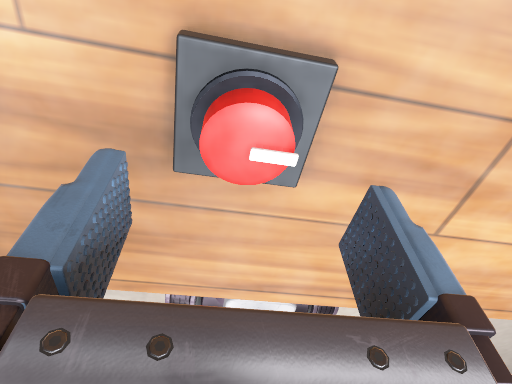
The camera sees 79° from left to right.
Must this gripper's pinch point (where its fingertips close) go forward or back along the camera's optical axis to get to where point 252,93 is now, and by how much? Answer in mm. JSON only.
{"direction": "forward", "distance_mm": 43}

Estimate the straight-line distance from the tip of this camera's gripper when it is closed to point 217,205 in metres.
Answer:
0.138

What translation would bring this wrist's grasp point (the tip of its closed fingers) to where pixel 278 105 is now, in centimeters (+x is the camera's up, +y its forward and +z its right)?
(5.4, 4.6, 1.7)

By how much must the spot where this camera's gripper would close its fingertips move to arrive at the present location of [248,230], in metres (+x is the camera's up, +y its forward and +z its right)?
(-0.030, 0.155, -0.003)

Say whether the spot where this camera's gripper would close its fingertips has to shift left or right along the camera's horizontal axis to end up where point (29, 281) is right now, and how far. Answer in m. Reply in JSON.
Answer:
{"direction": "left", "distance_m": 0.045}

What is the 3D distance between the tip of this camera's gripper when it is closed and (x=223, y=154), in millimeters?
57

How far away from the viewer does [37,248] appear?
0.244 feet

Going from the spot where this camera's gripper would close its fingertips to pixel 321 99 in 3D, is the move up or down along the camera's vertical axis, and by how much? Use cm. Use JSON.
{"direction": "up", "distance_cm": 6.3}

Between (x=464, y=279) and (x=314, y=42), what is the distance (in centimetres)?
32.0

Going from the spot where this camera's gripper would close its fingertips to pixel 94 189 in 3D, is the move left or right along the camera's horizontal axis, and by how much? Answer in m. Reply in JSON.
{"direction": "left", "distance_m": 0.045}

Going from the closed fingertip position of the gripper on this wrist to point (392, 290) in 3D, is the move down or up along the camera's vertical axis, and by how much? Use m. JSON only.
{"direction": "down", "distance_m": 0.028}

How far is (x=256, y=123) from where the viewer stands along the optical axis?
168 mm

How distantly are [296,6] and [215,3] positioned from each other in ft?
0.147

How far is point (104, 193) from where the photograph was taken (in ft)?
0.312

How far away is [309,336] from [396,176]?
218 mm

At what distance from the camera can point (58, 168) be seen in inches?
9.29

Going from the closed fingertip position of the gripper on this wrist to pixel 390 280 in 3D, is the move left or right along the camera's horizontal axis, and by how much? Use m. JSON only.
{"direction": "right", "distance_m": 0.049}

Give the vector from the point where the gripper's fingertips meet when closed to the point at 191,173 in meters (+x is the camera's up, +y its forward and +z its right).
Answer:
(0.019, 0.096, -0.043)

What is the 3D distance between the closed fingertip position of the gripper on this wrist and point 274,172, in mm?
62

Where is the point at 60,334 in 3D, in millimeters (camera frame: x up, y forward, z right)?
(-25, 55, -35)
